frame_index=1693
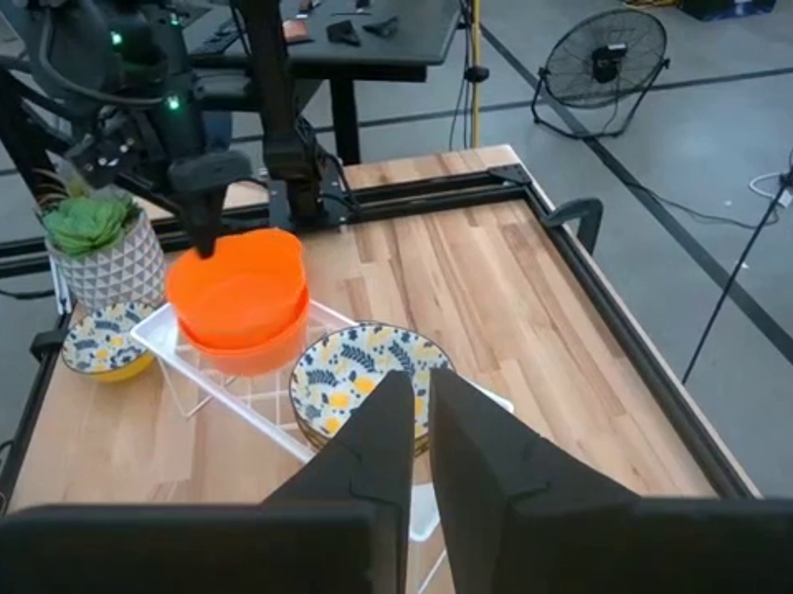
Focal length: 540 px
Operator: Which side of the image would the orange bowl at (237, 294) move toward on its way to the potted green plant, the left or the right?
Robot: left
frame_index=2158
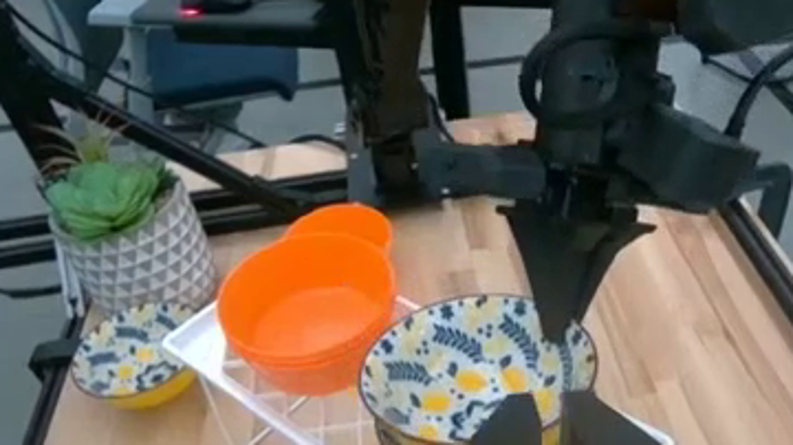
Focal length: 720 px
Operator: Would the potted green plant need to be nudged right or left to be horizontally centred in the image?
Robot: right
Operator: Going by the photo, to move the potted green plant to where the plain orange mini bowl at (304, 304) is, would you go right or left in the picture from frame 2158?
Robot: right
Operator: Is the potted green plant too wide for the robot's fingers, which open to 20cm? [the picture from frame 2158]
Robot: nope
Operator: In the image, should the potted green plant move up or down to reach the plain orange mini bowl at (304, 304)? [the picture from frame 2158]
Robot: down
